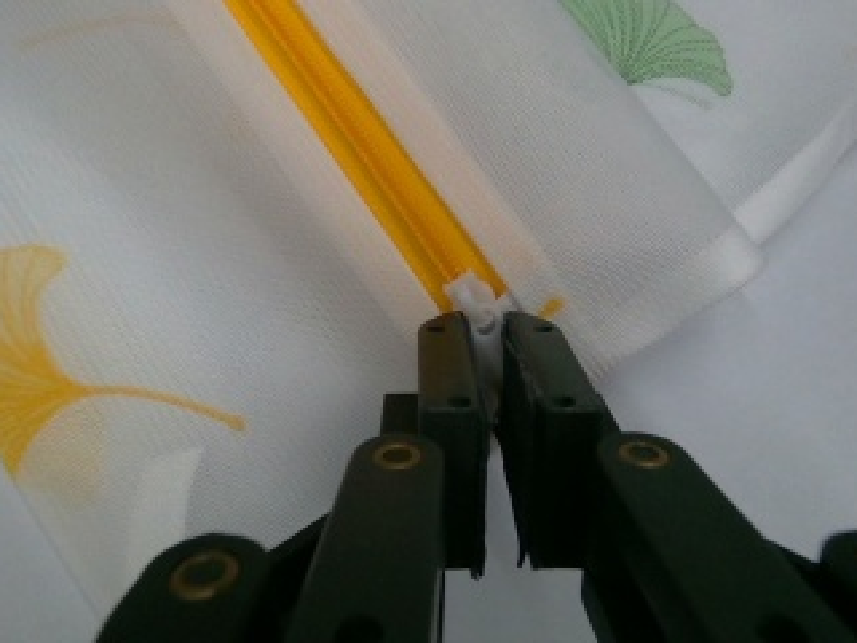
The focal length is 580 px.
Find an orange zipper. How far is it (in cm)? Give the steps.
Pixel: (352, 148)
Edges: (337, 164), (389, 126)
Size in the image = sqrt((389 - 337)^2 + (164 - 126)^2) = 64 px
Physical size ≈ 1.2 cm
Depth = focal length * physical size / size in the image = 580 * 1.2 / 64 = 10.9 cm
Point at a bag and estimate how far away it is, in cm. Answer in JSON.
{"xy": [70, 202], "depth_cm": 12.0}
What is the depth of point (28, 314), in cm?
11.5
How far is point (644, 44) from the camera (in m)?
0.150
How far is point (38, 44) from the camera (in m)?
0.124
